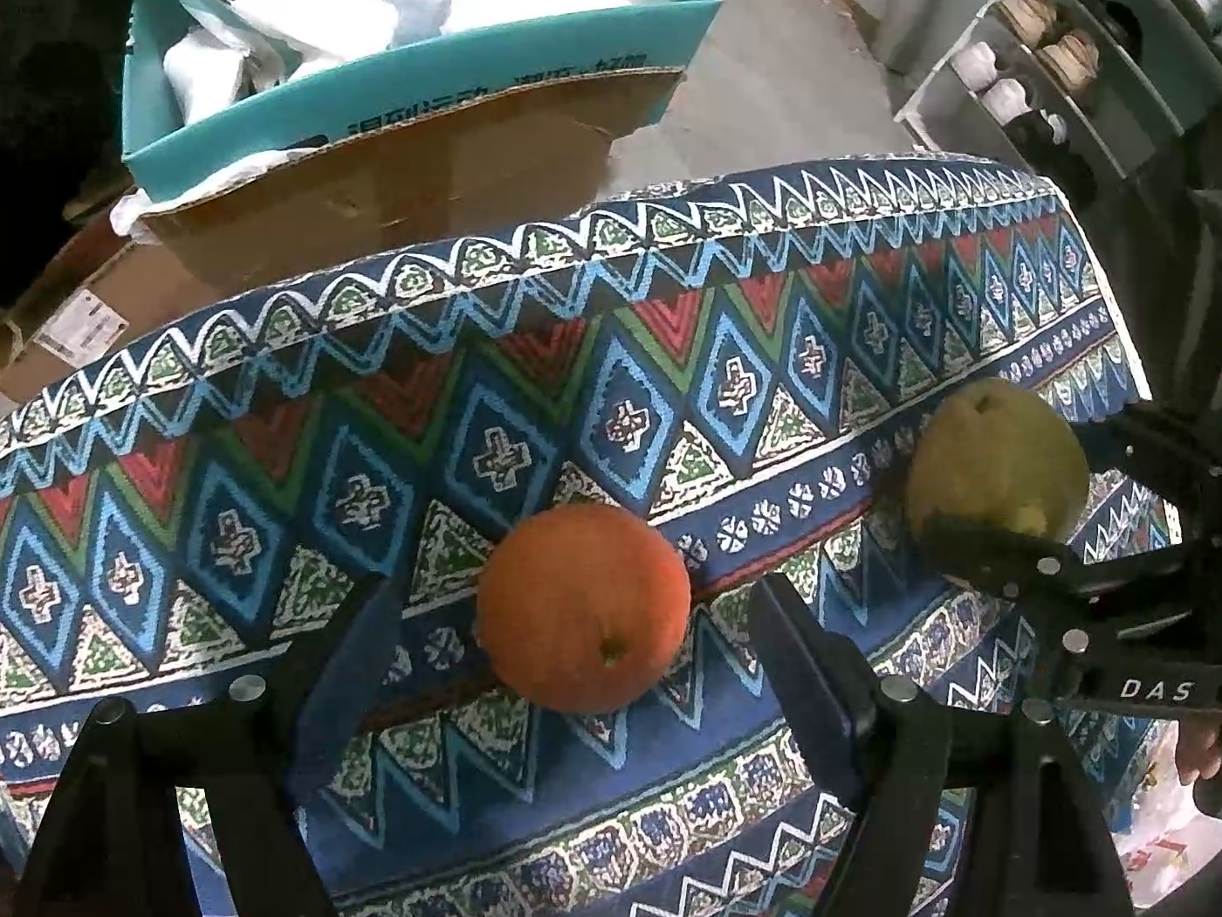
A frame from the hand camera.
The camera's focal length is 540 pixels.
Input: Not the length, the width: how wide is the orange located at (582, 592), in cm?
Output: roughly 4.3 cm
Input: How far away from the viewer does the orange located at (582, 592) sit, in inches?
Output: roughly 3.9 in
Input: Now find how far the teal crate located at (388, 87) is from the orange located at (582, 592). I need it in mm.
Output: roughly 241 mm
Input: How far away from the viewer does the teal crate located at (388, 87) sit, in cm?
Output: roughly 20.7 cm
